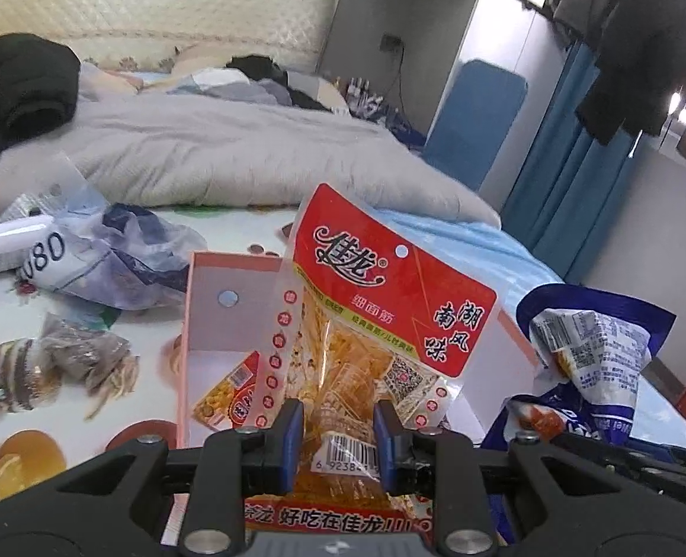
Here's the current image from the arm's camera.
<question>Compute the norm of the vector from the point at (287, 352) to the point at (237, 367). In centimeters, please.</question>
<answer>26.6</answer>
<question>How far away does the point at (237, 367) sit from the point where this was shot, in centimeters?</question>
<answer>40.7</answer>
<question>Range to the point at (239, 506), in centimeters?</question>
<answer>6.7</answer>
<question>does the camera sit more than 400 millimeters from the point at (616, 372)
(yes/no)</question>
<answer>No</answer>
